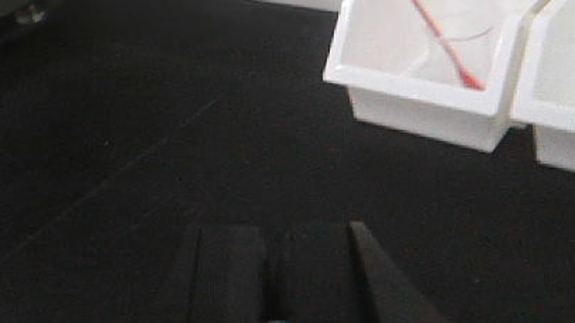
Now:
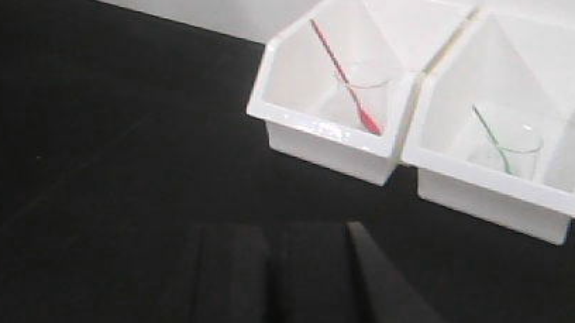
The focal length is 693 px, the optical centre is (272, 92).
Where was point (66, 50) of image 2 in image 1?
[143, 38]
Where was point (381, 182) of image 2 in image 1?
[488, 148]
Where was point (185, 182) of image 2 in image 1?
[260, 161]
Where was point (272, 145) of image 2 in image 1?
[357, 116]
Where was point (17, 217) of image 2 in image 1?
[81, 206]
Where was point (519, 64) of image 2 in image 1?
out of view
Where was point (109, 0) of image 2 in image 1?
out of view
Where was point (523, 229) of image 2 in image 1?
out of view
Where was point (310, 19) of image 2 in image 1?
out of view
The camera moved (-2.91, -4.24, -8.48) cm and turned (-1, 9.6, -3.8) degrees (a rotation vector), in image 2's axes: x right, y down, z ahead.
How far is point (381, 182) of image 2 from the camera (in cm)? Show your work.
Same point in image 1: (488, 148)
Lens distortion: small
With the camera's turn undone = (488, 148) rotated by (1, -9.6, 3.8) degrees = (362, 144)
Shift in y = 144 - 182 = -38 px
Pixels from centre = 144 - 92 = 52 px
Depth = (focal length * move down - pixels from centre * move ahead) / shift = (693 * (-4.24) - 52 * (-8.48)) / (-38) = (-2938.32 - (-440.96)) / (-38) = -2497.36 / (-38) = 65.7 cm
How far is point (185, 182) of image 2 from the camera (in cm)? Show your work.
Same point in image 1: (260, 161)
Lens distortion: small
With the camera's turn undone = (260, 161) rotated by (1, -9.6, 3.8) degrees = (138, 145)
Shift in x = 138 - 185 = -47 px
Pixels from centre = 138 - 272 = -134 px
Depth = (focal length * move right - pixels from centre * move ahead) / shift = (693 * (-2.91) - (-134) * (-8.48)) / (-47) = (-2016.63 - 1136.32) / (-47) = -3152.95 / (-47) = 67.1 cm
